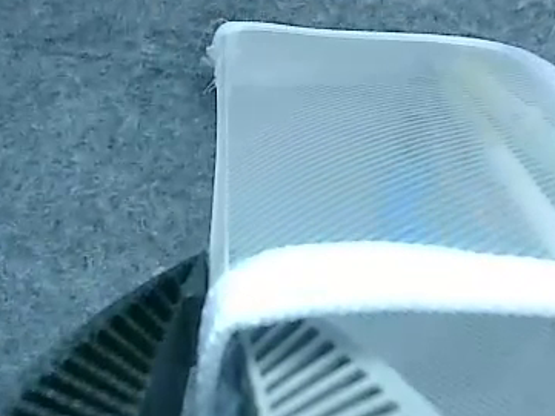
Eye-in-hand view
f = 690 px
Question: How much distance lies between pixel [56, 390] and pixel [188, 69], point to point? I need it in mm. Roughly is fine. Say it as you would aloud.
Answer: two hundred seventeen millimetres

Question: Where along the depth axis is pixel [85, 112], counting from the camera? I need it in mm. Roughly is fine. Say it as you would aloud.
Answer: two hundred ninety-five millimetres

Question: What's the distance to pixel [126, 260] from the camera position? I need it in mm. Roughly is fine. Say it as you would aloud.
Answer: two hundred ninety-one millimetres

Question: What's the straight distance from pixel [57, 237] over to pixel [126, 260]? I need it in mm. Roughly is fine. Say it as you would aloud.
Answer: thirty-two millimetres

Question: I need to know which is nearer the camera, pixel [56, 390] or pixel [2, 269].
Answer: pixel [56, 390]

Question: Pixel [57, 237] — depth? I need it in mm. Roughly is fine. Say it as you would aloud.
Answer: two hundred ninety-two millimetres

